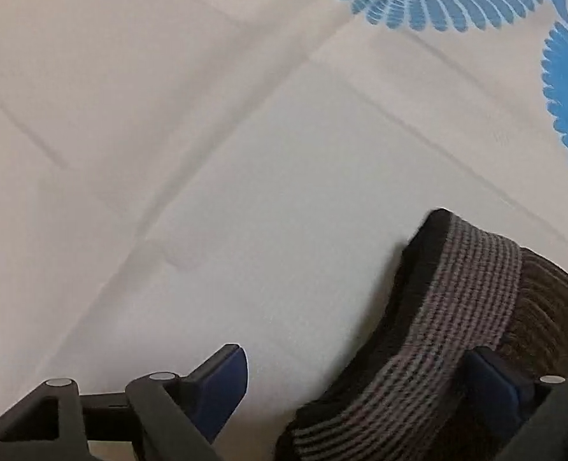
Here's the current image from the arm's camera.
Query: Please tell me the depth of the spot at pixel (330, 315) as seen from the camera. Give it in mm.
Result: 212
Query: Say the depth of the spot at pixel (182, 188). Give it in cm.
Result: 22.8
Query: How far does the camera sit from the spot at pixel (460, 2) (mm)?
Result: 301
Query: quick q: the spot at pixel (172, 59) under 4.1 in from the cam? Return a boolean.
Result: false
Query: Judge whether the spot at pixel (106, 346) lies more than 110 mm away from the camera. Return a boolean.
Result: true
